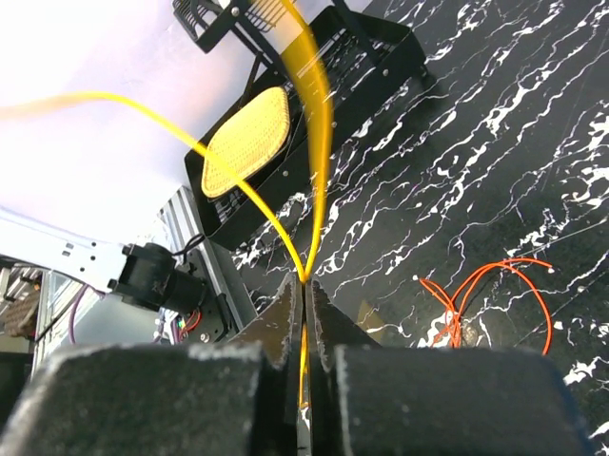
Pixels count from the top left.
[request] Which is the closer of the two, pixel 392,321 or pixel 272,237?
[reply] Pixel 392,321
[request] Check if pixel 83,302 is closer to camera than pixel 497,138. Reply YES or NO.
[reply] NO
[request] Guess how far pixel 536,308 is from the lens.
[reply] Approximately 0.323 m
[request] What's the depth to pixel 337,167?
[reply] Approximately 0.549 m
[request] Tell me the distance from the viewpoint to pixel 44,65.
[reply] Approximately 0.588 m
